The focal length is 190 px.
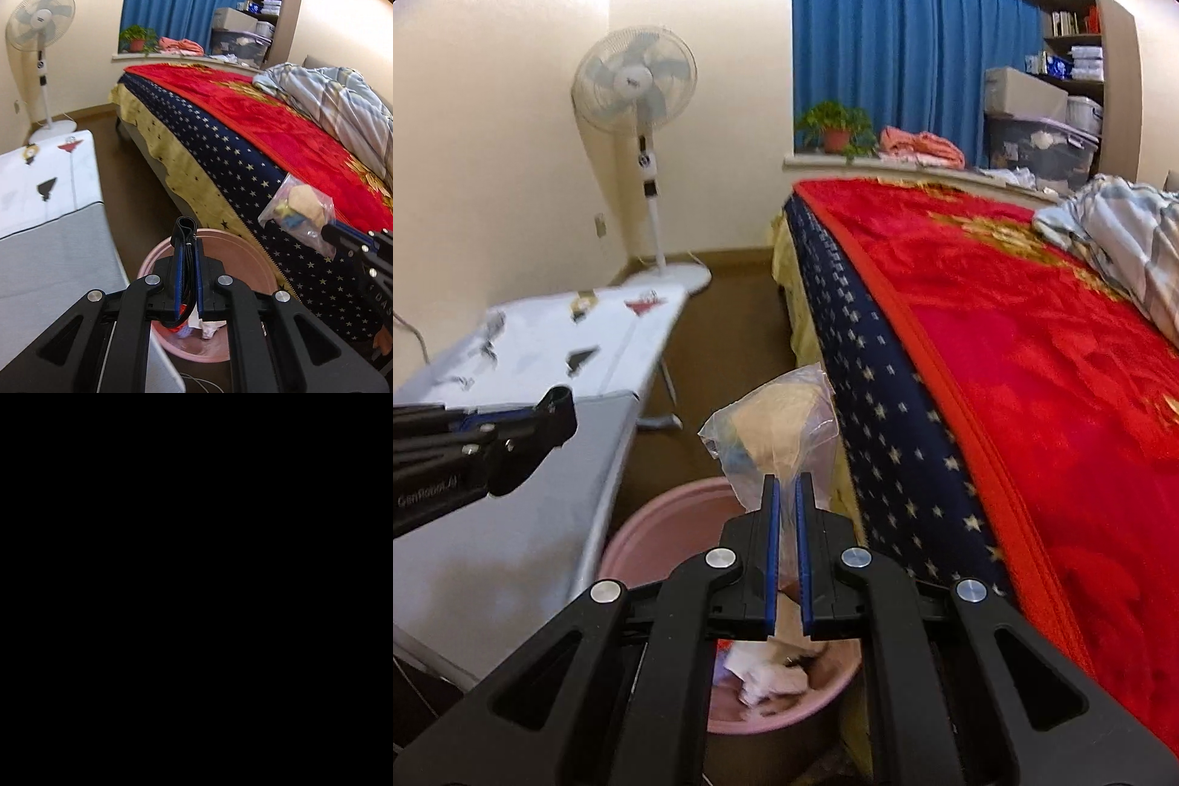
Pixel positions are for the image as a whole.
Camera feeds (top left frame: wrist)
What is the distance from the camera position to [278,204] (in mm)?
160

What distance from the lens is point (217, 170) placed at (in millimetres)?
375

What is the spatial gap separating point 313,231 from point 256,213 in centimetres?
17.4

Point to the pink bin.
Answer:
(148, 262)

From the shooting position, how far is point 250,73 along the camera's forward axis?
5.994 feet

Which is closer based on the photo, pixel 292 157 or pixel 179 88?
pixel 292 157

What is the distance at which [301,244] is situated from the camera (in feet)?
0.845

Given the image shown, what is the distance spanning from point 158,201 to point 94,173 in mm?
484

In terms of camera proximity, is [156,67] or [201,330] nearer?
[201,330]

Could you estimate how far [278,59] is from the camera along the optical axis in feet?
5.967

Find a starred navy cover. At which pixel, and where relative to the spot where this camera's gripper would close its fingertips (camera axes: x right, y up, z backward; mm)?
[219,145], offset (51, 135, -224)

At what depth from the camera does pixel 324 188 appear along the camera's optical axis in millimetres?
252

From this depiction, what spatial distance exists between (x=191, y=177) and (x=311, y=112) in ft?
1.759

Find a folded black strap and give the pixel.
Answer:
(186, 225)

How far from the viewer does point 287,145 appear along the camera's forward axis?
0.324 meters

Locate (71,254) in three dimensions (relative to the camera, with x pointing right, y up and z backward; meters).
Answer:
(-0.193, -0.091, -0.232)

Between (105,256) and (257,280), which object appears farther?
(257,280)

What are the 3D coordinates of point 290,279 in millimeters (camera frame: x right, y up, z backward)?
(171, -149, -281)

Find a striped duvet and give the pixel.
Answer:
[355, 100]

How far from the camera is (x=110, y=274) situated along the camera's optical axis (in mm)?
227

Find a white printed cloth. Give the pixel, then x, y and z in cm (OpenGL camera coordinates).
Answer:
[29,194], at (-36.7, 0.6, -28.7)

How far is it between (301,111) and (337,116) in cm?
17.4
